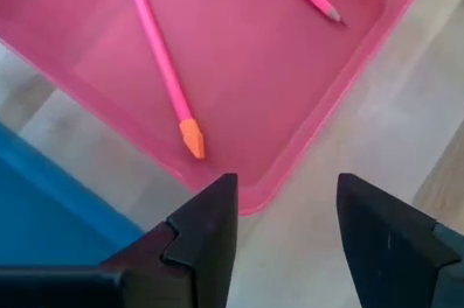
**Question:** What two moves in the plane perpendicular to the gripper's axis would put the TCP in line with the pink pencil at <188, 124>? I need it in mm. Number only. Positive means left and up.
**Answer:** [+54, -21]

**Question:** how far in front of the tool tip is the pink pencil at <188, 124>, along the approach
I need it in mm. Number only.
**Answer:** 119

